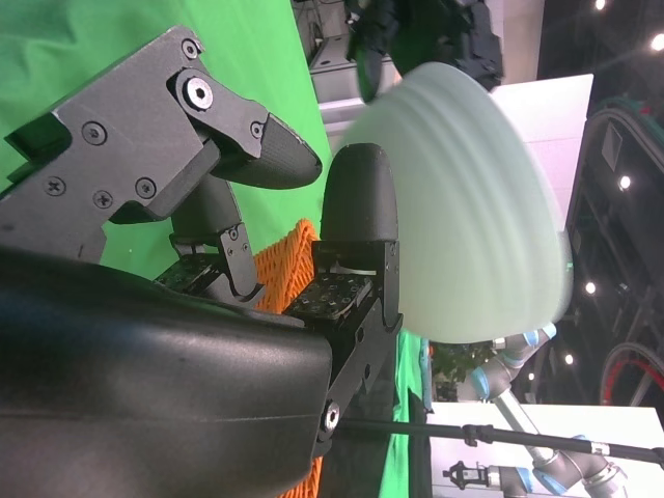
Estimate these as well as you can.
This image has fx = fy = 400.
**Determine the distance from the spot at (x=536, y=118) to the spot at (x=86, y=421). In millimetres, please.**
2573 mm

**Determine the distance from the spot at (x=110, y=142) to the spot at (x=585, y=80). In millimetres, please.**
2571 mm

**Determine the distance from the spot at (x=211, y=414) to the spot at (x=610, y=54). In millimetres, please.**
5386 mm

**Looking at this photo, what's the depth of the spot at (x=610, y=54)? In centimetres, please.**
415 cm

